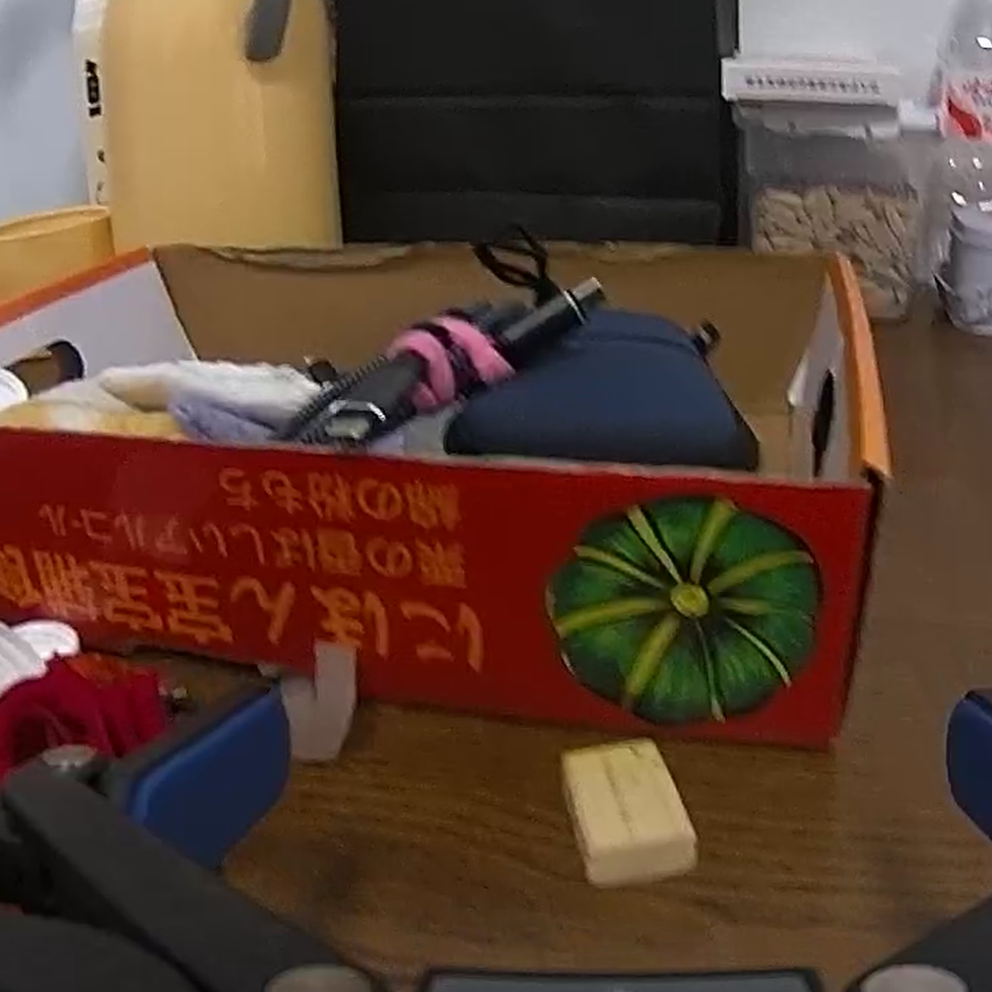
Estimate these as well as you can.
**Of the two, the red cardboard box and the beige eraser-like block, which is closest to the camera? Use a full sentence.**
Between the red cardboard box and the beige eraser-like block, the lens is nearest to the beige eraser-like block.

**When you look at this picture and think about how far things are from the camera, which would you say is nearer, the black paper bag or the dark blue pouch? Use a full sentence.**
Of the dark blue pouch and the black paper bag, the one nearer the lens is the dark blue pouch.

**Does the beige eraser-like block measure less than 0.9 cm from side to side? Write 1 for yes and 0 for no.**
0

